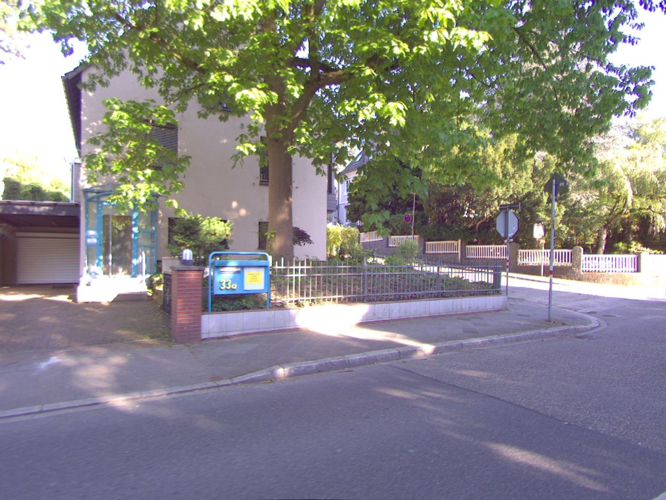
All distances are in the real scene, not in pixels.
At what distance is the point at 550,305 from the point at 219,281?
402 inches

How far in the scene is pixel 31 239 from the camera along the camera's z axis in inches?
727

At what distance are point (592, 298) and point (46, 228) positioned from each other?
74.7 ft

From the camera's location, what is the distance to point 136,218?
1366 centimetres

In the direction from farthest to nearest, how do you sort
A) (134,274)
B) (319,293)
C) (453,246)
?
(453,246) → (134,274) → (319,293)

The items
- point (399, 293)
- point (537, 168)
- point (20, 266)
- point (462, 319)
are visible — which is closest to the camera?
point (462, 319)

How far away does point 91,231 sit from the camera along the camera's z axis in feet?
38.7

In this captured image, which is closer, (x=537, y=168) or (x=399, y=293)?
(x=399, y=293)

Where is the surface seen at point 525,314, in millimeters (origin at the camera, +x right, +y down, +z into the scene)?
(4590, 1477, 10085)

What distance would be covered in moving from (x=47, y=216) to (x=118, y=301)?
8394mm

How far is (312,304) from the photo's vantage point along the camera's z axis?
797cm

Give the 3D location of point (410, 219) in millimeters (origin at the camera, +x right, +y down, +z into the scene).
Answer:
(5555, -2117, 30145)

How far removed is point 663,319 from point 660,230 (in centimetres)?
2061

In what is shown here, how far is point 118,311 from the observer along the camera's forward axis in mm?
8868

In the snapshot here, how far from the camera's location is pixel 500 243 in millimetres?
25582

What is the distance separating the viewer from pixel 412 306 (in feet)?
31.0

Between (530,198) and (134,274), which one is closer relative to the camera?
(134,274)

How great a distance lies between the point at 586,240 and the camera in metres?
28.5

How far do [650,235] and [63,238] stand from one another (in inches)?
1367

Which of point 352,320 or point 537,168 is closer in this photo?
point 352,320

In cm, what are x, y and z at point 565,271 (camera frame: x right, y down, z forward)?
(1219, 107, 2232)

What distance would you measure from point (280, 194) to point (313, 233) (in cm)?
721

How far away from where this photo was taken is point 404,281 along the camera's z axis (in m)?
10.9
